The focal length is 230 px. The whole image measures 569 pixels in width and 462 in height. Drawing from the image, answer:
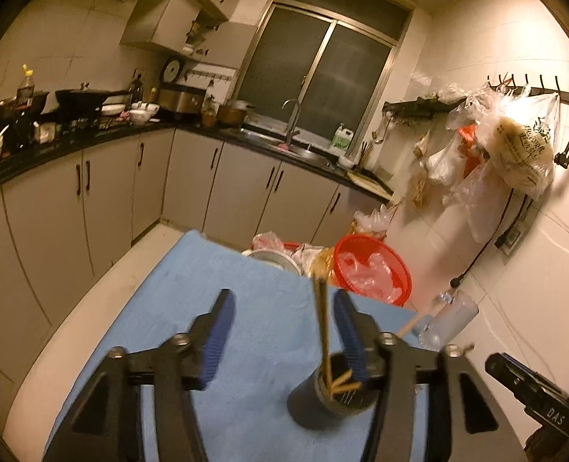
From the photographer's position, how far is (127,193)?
40.20 inches

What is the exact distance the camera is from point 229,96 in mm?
1631

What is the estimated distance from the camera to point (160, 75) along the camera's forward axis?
1282 mm

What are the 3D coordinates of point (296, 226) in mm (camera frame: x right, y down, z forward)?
(75, -31, 1497)

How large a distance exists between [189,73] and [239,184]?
1.20 meters

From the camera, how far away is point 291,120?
172.7cm

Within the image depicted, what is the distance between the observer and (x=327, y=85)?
5.275 feet

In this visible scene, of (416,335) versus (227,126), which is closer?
(416,335)

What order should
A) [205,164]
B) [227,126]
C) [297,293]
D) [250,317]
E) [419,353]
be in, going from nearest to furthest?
1. [419,353]
2. [250,317]
3. [297,293]
4. [205,164]
5. [227,126]

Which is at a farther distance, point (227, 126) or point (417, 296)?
point (227, 126)

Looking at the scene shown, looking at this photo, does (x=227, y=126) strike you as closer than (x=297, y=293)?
No

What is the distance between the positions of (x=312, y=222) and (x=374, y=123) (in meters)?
0.98

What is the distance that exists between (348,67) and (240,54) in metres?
0.90

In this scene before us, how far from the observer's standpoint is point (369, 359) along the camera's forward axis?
69 mm

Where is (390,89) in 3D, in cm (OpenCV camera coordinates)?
(86.0, -115.6, 146.6)

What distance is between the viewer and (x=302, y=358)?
0.32 meters

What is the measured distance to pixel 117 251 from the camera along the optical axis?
109.4 centimetres

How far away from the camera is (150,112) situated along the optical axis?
969mm

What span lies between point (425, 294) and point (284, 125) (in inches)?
64.18

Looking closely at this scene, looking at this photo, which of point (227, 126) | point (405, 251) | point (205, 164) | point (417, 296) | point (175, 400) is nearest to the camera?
point (175, 400)

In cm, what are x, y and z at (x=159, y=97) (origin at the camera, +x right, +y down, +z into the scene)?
(-80.0, -85.9, 113.2)

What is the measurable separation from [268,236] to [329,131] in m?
1.33

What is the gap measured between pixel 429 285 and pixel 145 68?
7.177 ft
